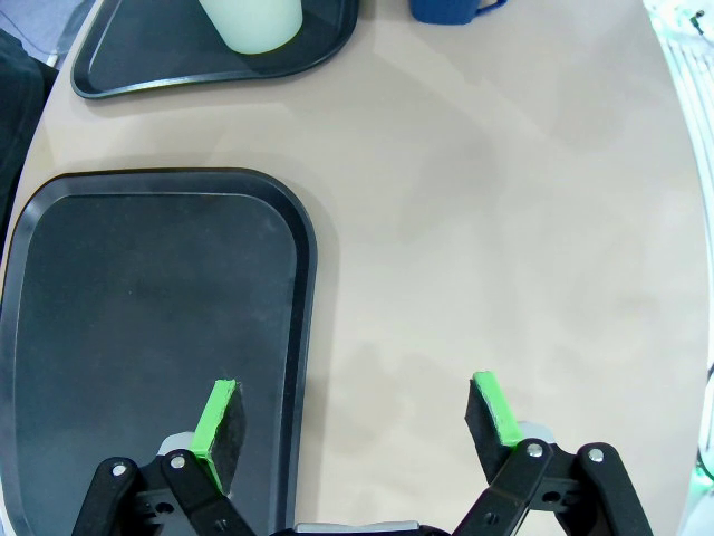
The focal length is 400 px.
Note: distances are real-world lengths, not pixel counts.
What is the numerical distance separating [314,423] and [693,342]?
28.2 centimetres

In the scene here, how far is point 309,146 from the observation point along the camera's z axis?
0.858 ft

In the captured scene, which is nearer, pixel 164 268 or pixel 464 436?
pixel 464 436

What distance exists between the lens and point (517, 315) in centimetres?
23.7

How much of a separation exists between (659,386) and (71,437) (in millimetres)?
431

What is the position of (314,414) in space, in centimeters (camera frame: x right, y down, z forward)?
(-2.6, 8.4, 23.3)

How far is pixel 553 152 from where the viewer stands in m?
0.254

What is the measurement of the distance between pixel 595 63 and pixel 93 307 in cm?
43.9

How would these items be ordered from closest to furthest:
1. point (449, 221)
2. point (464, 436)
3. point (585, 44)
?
point (464, 436) → point (449, 221) → point (585, 44)

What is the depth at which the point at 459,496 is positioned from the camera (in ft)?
0.722

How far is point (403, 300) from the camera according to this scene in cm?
24.2

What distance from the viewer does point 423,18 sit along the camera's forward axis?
0.273 meters

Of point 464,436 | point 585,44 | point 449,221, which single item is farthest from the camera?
point 585,44

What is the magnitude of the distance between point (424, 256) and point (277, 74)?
168 millimetres

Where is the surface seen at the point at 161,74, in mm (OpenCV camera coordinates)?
(-161, -165, 278)

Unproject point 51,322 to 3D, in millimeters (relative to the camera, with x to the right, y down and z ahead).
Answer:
(-234, 36, 247)

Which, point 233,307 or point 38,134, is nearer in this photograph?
point 233,307

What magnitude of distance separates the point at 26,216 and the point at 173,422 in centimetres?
21.5

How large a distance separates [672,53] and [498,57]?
212 millimetres

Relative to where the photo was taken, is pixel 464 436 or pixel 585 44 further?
pixel 585 44

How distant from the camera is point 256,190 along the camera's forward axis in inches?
9.89

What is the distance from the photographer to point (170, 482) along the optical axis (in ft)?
0.284

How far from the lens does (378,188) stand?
0.834 feet
